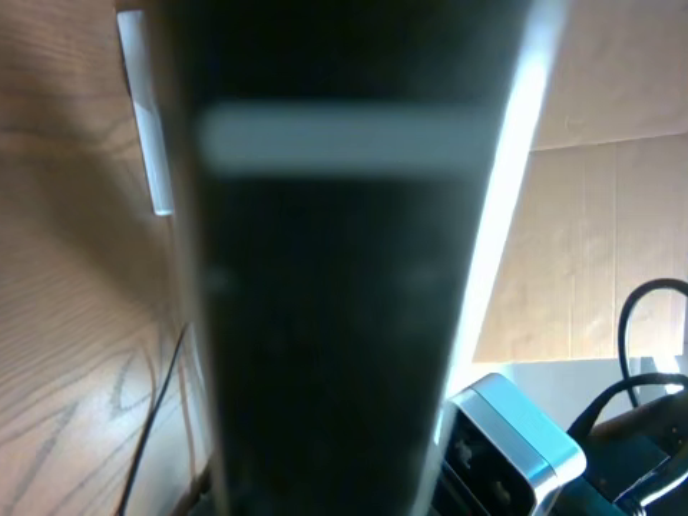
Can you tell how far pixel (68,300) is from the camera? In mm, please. 346 millimetres.
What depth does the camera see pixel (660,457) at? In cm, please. 20.2 centimetres.
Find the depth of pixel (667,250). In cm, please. 86.8 centimetres.
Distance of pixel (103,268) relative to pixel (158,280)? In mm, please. 99 millimetres.
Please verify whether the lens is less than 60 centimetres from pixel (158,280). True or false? True.
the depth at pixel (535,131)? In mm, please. 853 millimetres.
